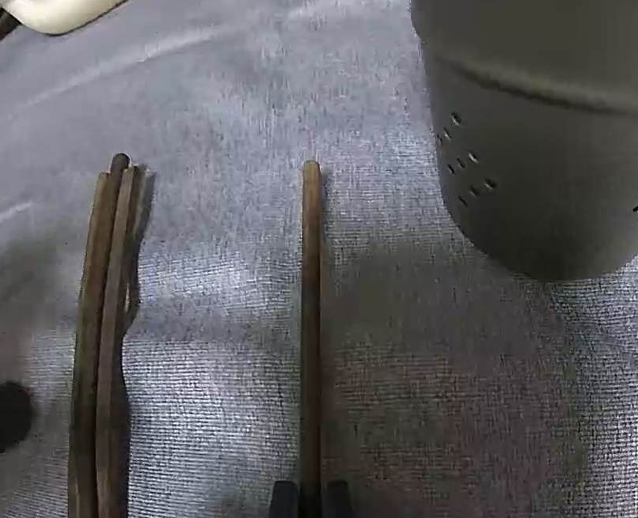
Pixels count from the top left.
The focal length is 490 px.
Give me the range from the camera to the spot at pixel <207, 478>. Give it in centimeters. 13.0 cm
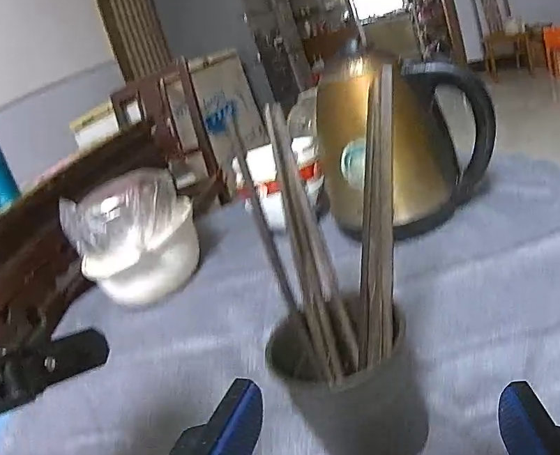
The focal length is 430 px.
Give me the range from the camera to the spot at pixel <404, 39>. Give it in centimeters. 440.8 cm
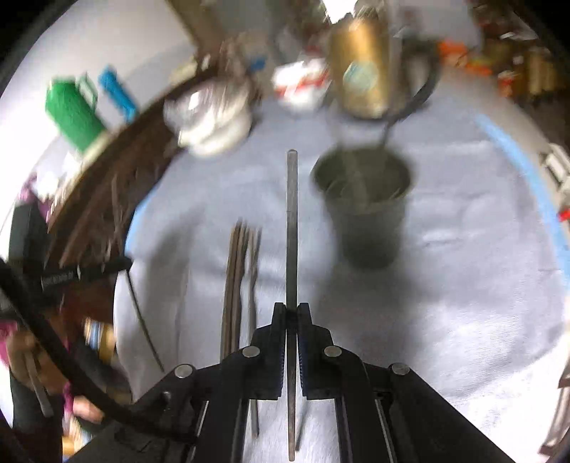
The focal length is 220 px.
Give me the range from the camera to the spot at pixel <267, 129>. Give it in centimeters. 46.0 cm
